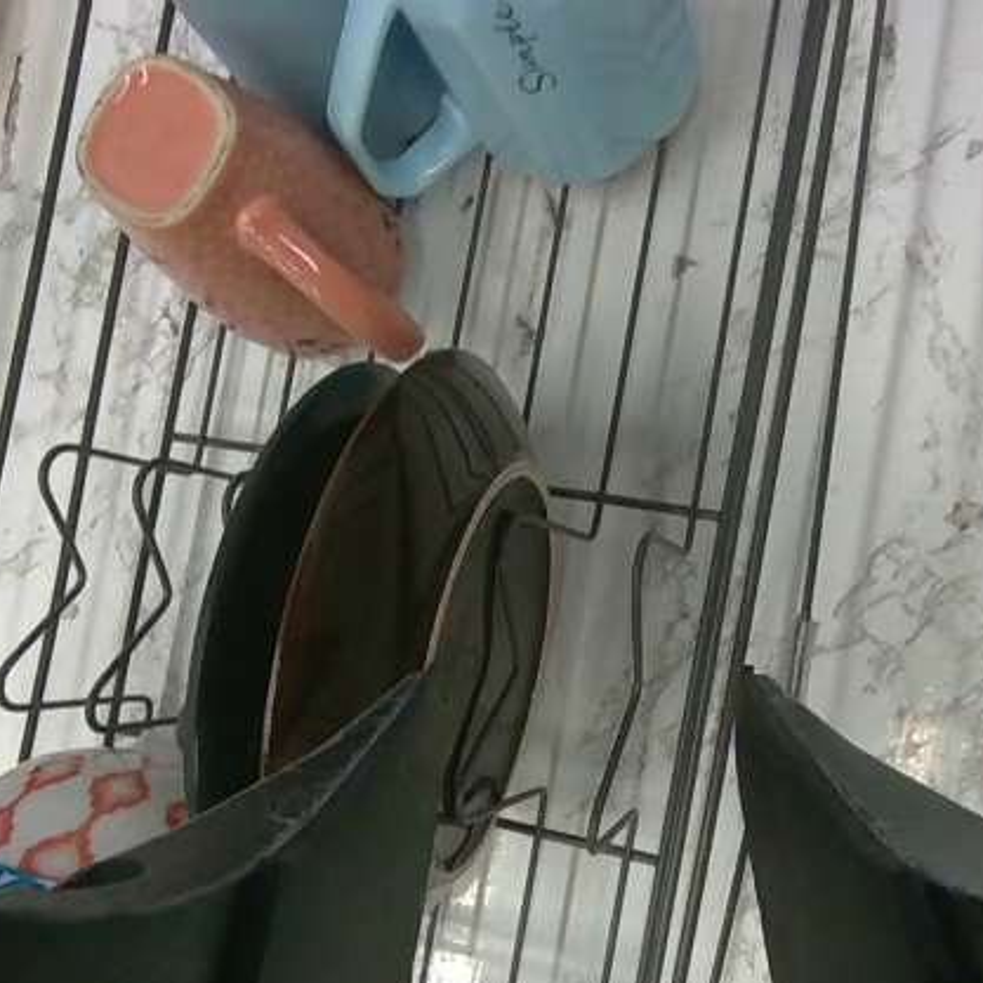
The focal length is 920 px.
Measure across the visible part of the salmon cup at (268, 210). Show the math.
Actual size ≈ 6.0 cm
Edges: (197, 303), (322, 140)
Apparent size = sqrt((322 - 197)^2 + (303 - 140)^2) = 205 px
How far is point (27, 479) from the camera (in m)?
0.371
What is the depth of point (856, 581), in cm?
29.9
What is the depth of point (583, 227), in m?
0.327
